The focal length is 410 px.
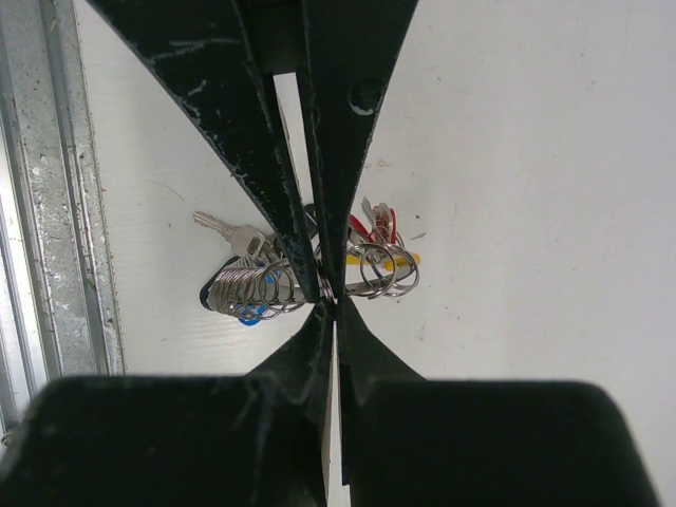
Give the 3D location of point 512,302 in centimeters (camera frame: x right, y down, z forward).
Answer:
(16.1, 4.3, 38.2)

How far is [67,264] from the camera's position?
276 millimetres

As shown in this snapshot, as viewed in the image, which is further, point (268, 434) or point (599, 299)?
point (599, 299)

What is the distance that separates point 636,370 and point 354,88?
1.663 ft

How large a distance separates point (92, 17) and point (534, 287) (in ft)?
1.336

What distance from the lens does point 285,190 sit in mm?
106

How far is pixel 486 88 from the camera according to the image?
1.116 ft

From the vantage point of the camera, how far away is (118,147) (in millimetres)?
272

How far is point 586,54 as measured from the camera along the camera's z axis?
0.363m

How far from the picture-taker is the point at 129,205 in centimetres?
27.9

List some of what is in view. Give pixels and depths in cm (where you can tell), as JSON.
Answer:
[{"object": "silver key", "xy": [227, 232], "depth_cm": 29.8}, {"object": "coil", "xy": [248, 287]}]

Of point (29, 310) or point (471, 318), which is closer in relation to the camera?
point (29, 310)

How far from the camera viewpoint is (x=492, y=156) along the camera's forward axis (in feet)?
1.155

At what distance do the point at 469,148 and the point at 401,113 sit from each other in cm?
6.7

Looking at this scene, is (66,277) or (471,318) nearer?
(66,277)

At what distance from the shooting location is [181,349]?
0.303 meters

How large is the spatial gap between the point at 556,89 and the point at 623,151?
0.100 meters

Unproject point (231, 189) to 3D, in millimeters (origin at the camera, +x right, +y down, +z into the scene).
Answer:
(-78, -48, 296)
